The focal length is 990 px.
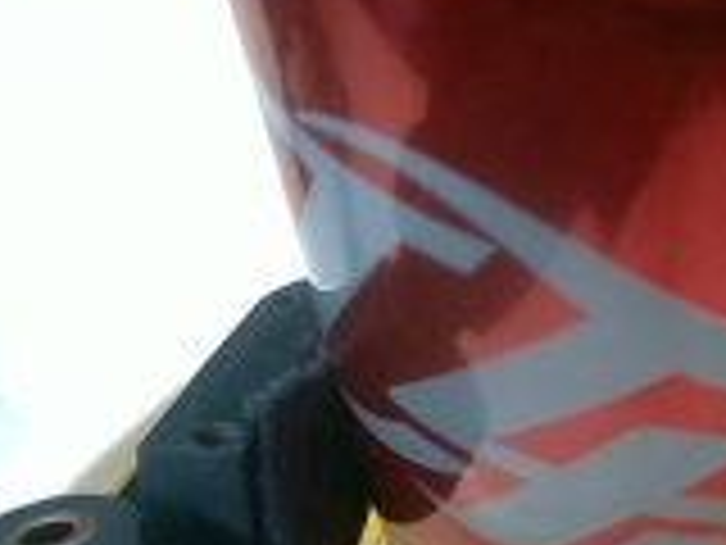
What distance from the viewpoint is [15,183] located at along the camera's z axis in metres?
0.406

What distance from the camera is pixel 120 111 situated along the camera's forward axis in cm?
42.6

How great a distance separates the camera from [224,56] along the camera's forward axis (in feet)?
1.450

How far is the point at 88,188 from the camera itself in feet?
1.314

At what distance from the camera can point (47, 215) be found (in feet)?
1.291

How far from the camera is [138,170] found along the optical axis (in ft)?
1.324

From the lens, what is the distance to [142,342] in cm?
35.3

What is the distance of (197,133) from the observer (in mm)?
414

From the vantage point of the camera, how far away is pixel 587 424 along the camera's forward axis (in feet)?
0.181
